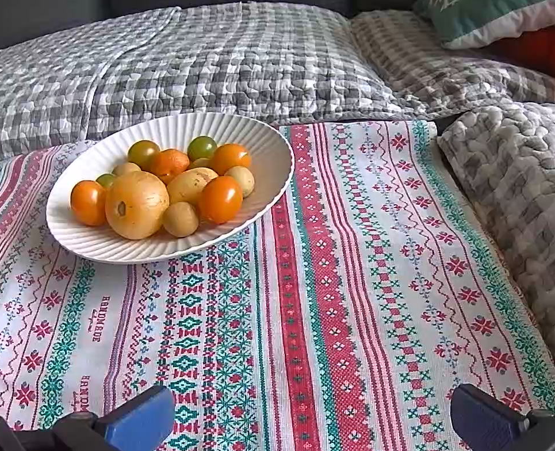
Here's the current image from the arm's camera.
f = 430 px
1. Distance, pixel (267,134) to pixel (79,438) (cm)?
Approx. 33.7 cm
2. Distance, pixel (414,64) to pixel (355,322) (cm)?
Approx. 40.3 cm
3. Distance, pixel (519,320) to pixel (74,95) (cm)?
Approx. 51.9 cm
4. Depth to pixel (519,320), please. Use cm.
Approx. 25.1 cm
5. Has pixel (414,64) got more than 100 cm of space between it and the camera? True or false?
False
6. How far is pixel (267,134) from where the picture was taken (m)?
Approx. 0.385 m
